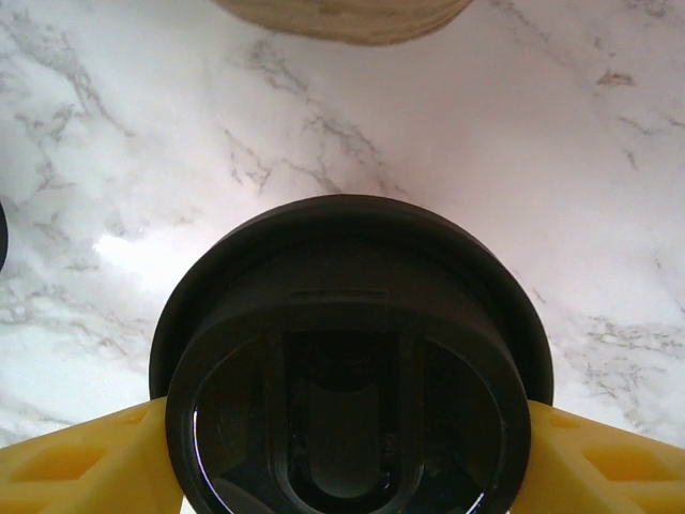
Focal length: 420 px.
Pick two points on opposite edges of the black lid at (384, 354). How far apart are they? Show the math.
Actual size ≈ 8.5 cm
Edge pixels: (152, 354), (548, 354)
Size in the image = 548 - 152 = 396 px
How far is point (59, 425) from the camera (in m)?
0.231
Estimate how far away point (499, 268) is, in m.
0.083
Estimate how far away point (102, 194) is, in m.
0.193
